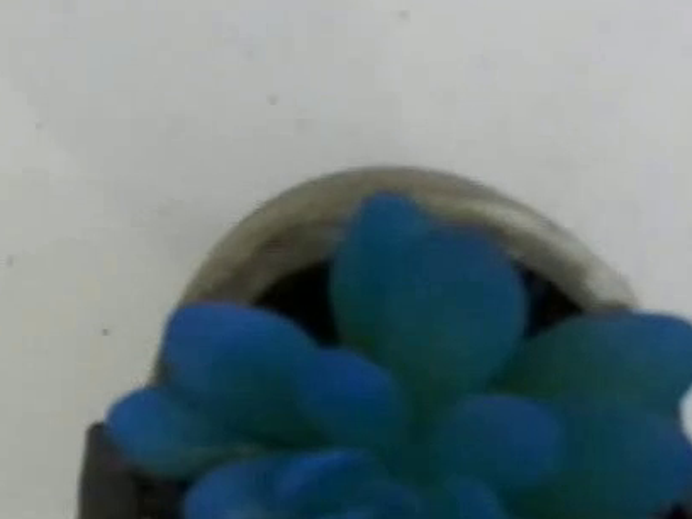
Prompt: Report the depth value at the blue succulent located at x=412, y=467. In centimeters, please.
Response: Roughly 12.9 centimeters from the viewpoint.

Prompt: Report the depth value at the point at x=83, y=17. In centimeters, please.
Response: Roughly 19.6 centimeters from the viewpoint.

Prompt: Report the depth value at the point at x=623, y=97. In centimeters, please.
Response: Roughly 19.7 centimeters from the viewpoint.

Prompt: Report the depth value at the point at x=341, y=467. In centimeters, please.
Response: Roughly 12.7 centimeters from the viewpoint.

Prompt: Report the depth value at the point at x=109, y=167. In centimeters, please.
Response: Roughly 19.8 centimeters from the viewpoint.

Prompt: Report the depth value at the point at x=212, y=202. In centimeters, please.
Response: Roughly 19.9 centimeters from the viewpoint.

